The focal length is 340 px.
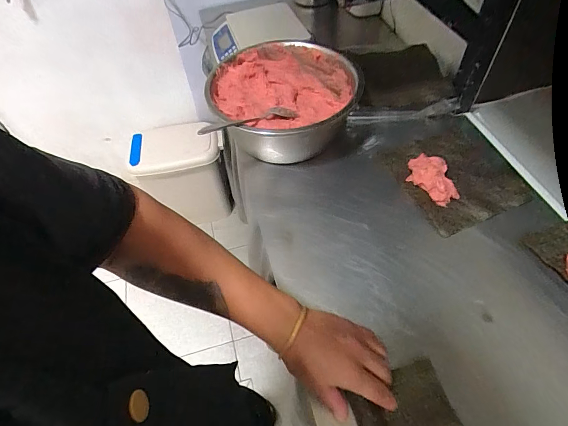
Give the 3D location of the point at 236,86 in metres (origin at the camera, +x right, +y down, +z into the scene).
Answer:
(-0.093, -0.245, 0.667)

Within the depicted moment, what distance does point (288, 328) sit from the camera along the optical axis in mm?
384

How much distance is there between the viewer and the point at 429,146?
26.84 inches

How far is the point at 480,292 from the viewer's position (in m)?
0.499

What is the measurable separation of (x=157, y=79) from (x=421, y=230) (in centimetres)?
108.3

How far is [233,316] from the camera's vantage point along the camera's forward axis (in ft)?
1.284

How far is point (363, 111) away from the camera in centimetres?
72.4

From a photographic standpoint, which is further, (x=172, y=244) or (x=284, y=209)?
(x=284, y=209)

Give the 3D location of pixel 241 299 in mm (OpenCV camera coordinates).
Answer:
(-49, 98, 388)

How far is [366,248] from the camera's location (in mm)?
559

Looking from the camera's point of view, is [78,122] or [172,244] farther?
[78,122]

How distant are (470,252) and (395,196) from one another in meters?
0.152

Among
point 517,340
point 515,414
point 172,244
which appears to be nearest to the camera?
point 172,244

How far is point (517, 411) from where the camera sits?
41.5 centimetres

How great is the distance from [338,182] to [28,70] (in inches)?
40.33

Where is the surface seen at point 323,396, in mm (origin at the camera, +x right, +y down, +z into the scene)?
(45, 209, 392)

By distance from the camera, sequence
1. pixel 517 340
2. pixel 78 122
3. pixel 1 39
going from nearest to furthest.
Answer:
pixel 517 340 → pixel 1 39 → pixel 78 122

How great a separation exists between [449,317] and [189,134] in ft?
3.688

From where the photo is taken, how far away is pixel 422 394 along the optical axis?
43.0 centimetres

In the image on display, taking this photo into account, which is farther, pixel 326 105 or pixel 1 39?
pixel 1 39

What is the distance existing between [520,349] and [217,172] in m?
1.092

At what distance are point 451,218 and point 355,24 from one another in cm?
73.9

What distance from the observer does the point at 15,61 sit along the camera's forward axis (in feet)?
3.307
